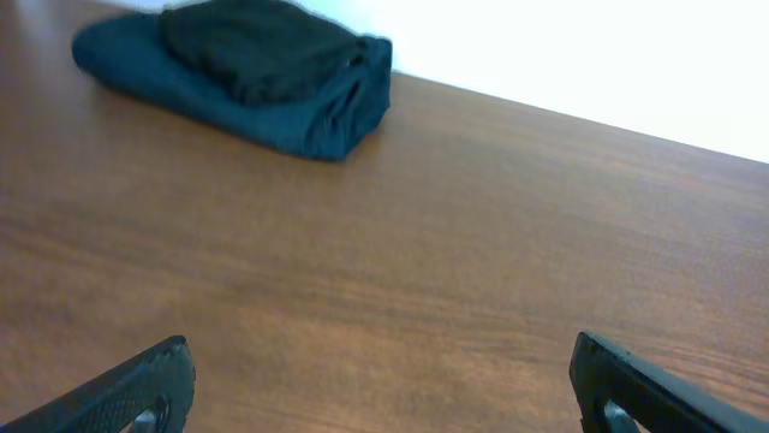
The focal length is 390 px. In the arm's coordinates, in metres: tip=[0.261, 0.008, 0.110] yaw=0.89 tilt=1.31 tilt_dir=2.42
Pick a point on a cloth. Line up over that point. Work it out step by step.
Cloth: pixel (266, 47)
Where the gripper would land: below the image
Offset right in the image ≈ -0.110 m
Offset up in the image ≈ 0.339 m
Image right, in the arm's axes = (cos(yaw), sin(yaw)) = (cos(0.89), sin(0.89)) = (0.629, 0.777)
Image up, in the arm's axes = (-sin(yaw), cos(yaw)) = (-0.777, 0.629)
Move = offset right × image right + offset up × image up = -0.110 × (0.629, 0.777) + 0.339 × (-0.777, 0.629) = (-0.333, 0.128) m
Goal = tip + move = (0.261, 0.008) + (-0.333, 0.128) = (-0.072, 0.136) m
Distance to move = √((-0.333)² + 0.128²) = 0.357 m
Already lined up (within 0.02 m)? 0.357 ≥ 0.02, so no
